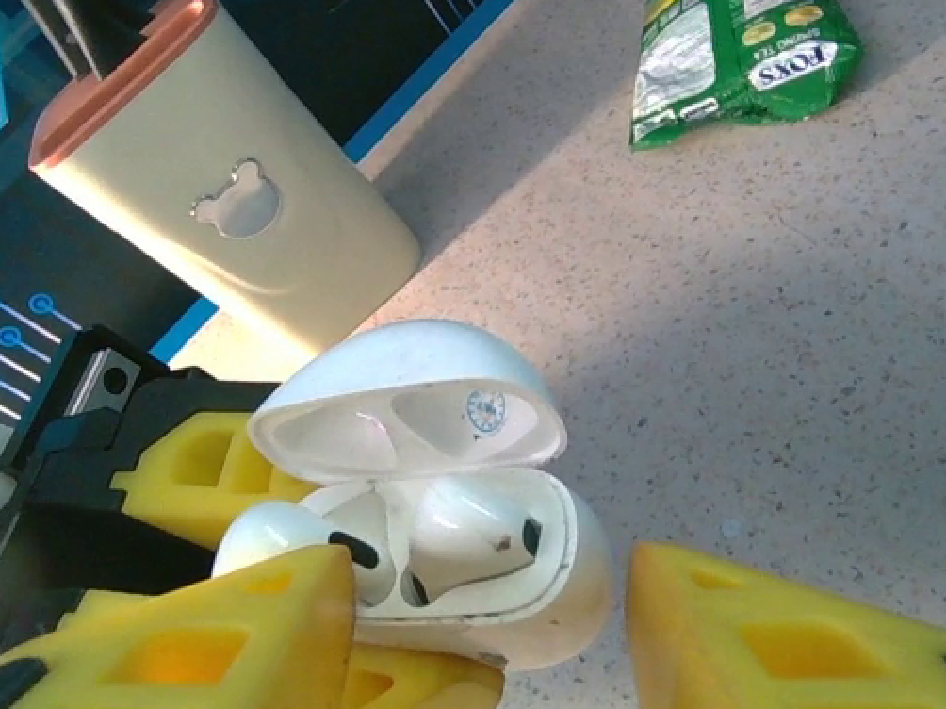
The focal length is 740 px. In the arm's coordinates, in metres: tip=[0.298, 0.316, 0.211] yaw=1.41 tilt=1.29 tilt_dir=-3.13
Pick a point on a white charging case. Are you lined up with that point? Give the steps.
White charging case: pixel (521, 572)
Where the gripper would land if lowered straight down: (486, 581)
Gap right in the image ≈ 0.007 m
Gap up in the image ≈ -0.002 m
Image right, in the arm's axes = (cos(yaw), sin(yaw)) = (cos(1.41), sin(1.41)) = (0.160, 0.987)
Image up, in the arm's axes = (-sin(yaw), cos(yaw)) = (-0.987, 0.160)
Move = gap right * image right + gap up * image up = 0.007 * (0.160, 0.987) + (-0.002) * (-0.987, 0.160) = (0.003, 0.007) m
New position = tip + move = (0.298, 0.316) + (0.003, 0.007) = (0.301, 0.323) m
Distance to move = sqrt(0.003^2 + 0.007^2) = 0.008 m
Lined up (within 0.02 m)? 0.008 < 0.02, so yes
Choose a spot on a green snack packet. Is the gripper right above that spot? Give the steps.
Green snack packet: pixel (741, 27)
Where the gripper would land if lowered straight down: (486, 581)
Gap right in the image ≈ 0.080 m
Gap up in the image ≈ 0.356 m
Image right, in the arm's axes = (cos(yaw), sin(yaw)) = (cos(1.41), sin(1.41)) = (0.160, 0.987)
Image up, in the arm's axes = (-sin(yaw), cos(yaw)) = (-0.987, 0.160)
Move = gap right * image right + gap up * image up = 0.080 * (0.160, 0.987) + 0.356 * (-0.987, 0.160) = (-0.339, 0.136) m
New position = tip + move = (0.298, 0.316) + (-0.339, 0.136) = (-0.041, 0.452) m
Distance to move = sqrt((-0.339)^2 + 0.136^2) = 0.365 m
Lined up (within 0.02 m)? 0.365 >= 0.02, so no
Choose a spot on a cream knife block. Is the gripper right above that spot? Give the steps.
Cream knife block: pixel (219, 208)
Where the gripper would land if lowered straight down: (486, 581)
Gap right in the image ≈ -0.208 m
Gap up in the image ≈ 0.289 m
Image right, in the arm's axes = (cos(yaw), sin(yaw)) = (cos(1.41), sin(1.41)) = (0.160, 0.987)
Image up, in the arm's axes = (-sin(yaw), cos(yaw)) = (-0.987, 0.160)
Move = gap right * image right + gap up * image up = -0.208 * (0.160, 0.987) + 0.289 * (-0.987, 0.160) = (-0.319, -0.159) m
New position = tip + move = (0.298, 0.316) + (-0.319, -0.159) = (-0.021, 0.157) m
Distance to move = sqrt((-0.319)^2 + (-0.159)^2) = 0.356 m
Lined up (within 0.02 m)? 0.356 >= 0.02, so no
